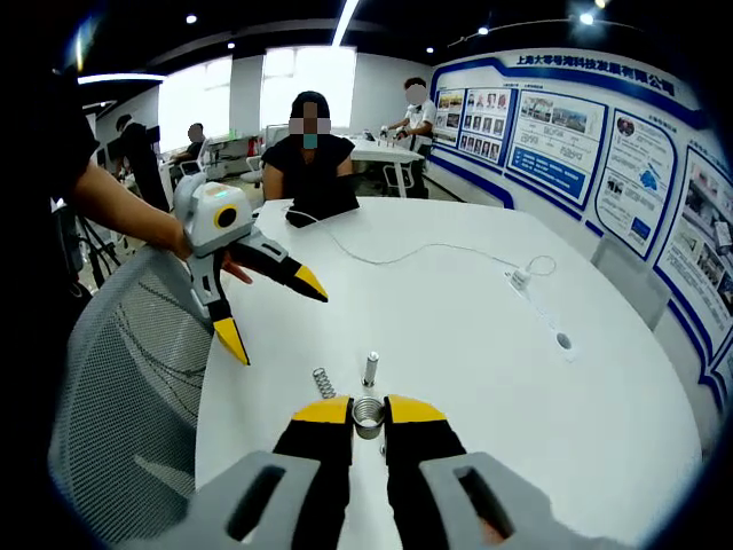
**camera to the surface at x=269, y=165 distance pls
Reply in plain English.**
The distance from the camera to the surface at x=269, y=165 comes out to 0.88 meters.

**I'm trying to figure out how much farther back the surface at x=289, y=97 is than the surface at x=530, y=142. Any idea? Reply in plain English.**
Along the optical axis, the surface at x=289, y=97 is offset behind the surface at x=530, y=142 by 1.37 meters.

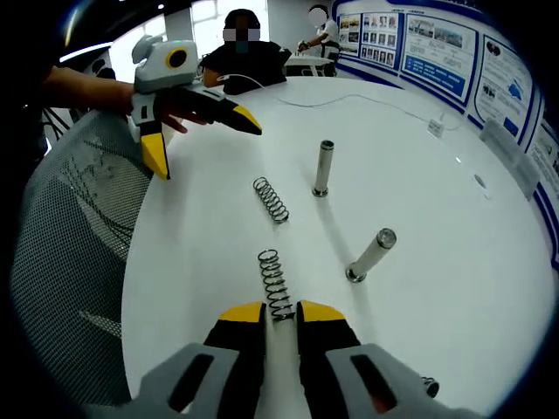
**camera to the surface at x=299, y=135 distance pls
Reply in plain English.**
The distance from the camera to the surface at x=299, y=135 comes out to 0.26 meters.

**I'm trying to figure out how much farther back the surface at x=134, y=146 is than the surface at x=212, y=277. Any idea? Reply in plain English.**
Along the optical axis, the surface at x=134, y=146 is offset behind the surface at x=212, y=277 by 0.07 meters.

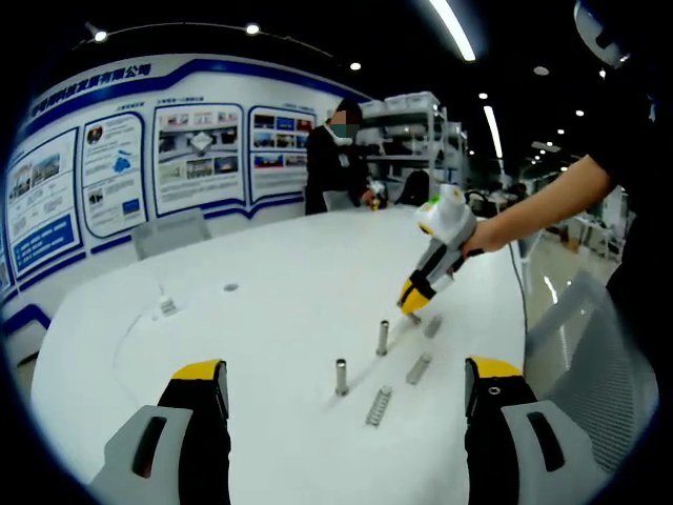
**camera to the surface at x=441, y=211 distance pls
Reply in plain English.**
The distance from the camera to the surface at x=441, y=211 comes out to 0.28 meters.

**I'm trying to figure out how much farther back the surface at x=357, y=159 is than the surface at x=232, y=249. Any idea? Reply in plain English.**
Along the optical axis, the surface at x=357, y=159 is offset behind the surface at x=232, y=249 by 0.76 meters.

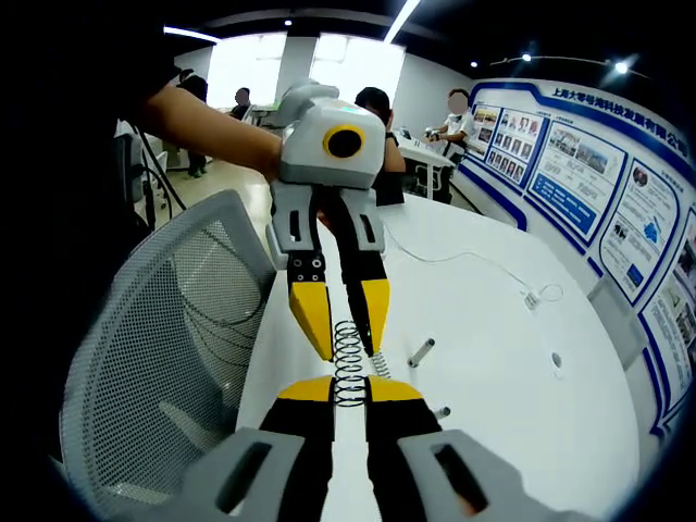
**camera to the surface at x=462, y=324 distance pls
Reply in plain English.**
The distance from the camera to the surface at x=462, y=324 comes out to 0.37 meters.

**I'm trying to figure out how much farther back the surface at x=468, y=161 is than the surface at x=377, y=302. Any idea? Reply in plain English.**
Along the optical axis, the surface at x=468, y=161 is offset behind the surface at x=377, y=302 by 3.43 meters.

